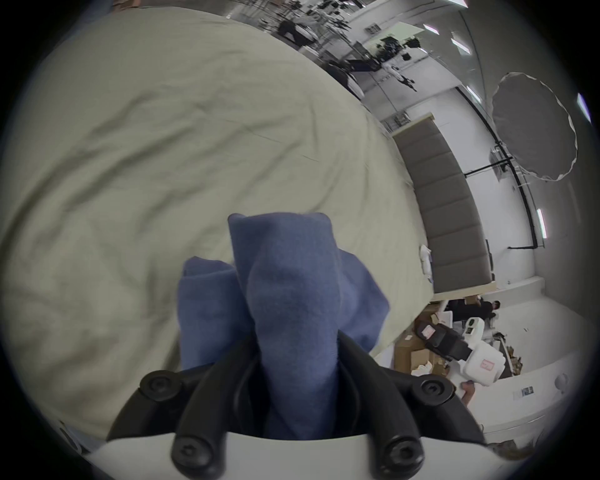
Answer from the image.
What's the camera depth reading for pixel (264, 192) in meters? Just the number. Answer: 0.20
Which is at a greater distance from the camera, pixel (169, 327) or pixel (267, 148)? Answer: pixel (267, 148)
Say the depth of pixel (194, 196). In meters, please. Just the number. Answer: 0.15
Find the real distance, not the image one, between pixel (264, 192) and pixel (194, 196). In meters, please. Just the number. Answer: 0.08
